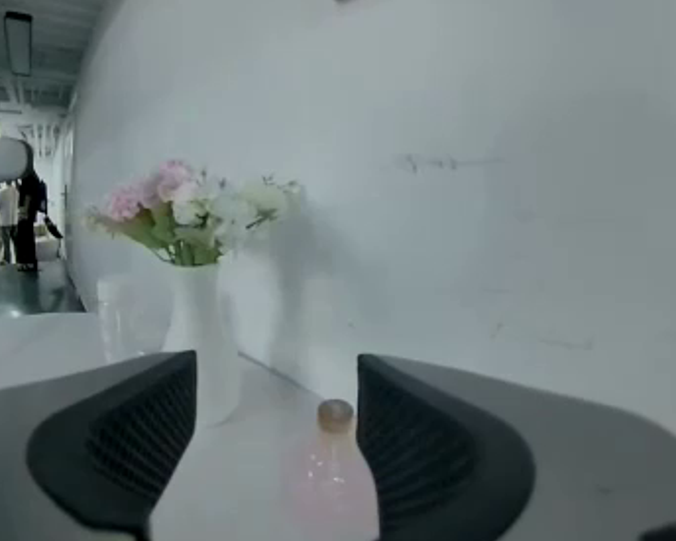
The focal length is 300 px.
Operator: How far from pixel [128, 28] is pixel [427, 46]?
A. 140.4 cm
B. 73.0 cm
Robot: A. 140.4 cm
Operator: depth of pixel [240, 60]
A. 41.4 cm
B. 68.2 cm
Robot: A. 41.4 cm
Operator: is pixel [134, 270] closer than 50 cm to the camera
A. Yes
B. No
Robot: B. No
